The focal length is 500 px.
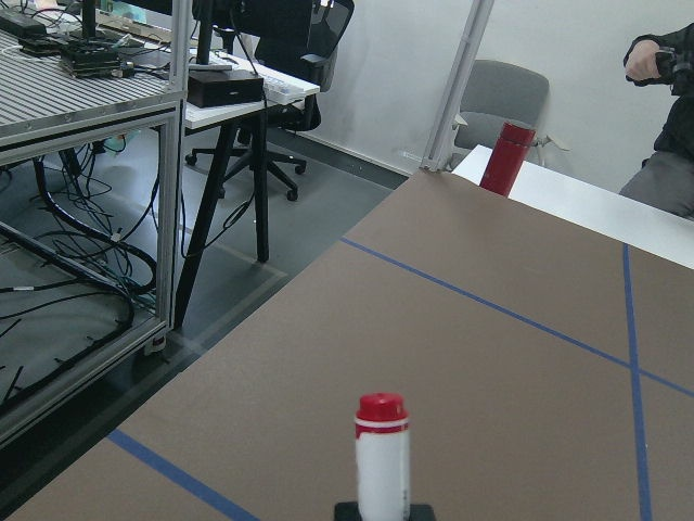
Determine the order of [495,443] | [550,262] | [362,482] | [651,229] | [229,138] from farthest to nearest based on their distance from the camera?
[229,138]
[651,229]
[550,262]
[495,443]
[362,482]

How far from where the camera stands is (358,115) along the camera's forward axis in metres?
2.879

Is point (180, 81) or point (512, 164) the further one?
point (180, 81)

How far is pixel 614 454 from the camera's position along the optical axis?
0.478 metres

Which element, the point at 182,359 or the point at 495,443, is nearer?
the point at 495,443

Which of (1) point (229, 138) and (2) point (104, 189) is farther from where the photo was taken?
(2) point (104, 189)

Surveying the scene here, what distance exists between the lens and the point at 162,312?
1.496 m

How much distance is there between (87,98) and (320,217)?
1.564m

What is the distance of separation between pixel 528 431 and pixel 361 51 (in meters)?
2.595

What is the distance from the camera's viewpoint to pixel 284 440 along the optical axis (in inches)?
16.18

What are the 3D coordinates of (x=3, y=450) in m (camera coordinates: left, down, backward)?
(0.819, 0.449, -1.193)

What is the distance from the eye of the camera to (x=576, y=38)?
89.73 inches

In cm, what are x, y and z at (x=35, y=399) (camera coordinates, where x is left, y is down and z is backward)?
(74.9, 33.0, -120.4)

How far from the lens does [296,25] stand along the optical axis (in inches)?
57.00

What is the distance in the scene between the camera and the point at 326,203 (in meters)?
2.644

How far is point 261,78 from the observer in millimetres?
1425

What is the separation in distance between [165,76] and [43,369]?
796 mm

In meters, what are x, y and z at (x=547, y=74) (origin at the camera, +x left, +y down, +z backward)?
(-0.949, -0.893, -2.387)

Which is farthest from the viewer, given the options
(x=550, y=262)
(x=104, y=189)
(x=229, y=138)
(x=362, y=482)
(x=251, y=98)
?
(x=104, y=189)

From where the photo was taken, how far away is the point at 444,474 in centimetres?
41.8

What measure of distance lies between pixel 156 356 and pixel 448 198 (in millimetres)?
1074

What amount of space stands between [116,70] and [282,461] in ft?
3.499

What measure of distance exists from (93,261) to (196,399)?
143.9cm
